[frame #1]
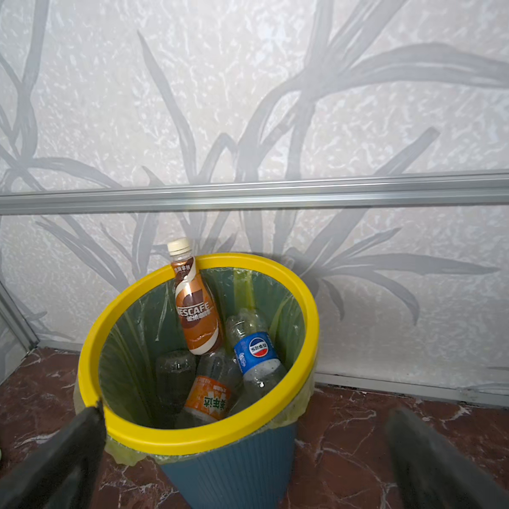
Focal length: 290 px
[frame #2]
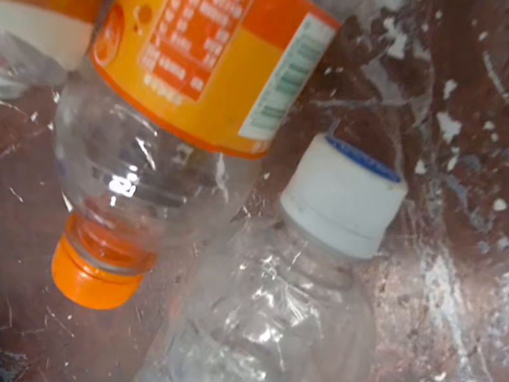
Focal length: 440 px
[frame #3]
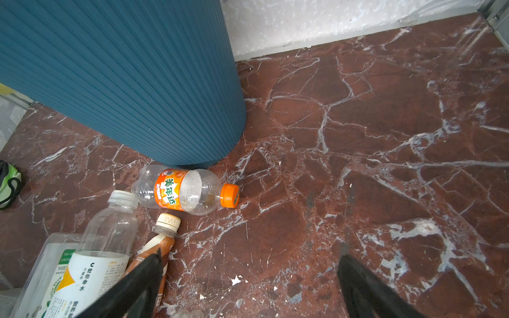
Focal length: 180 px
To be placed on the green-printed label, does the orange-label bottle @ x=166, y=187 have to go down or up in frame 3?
down

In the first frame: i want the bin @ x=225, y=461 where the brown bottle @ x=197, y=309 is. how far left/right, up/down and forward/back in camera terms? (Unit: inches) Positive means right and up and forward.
[-1.9, +4.7, +5.1]

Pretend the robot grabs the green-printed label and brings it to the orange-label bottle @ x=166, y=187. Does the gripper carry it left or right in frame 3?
right

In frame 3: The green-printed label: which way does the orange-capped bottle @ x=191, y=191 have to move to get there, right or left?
left

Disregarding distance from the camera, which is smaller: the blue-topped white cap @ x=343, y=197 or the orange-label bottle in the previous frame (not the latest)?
blue-topped white cap

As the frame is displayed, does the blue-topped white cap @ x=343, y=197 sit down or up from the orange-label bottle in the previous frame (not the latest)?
down

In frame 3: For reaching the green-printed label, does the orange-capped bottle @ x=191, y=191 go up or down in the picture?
down

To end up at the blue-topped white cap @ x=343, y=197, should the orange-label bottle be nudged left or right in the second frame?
right

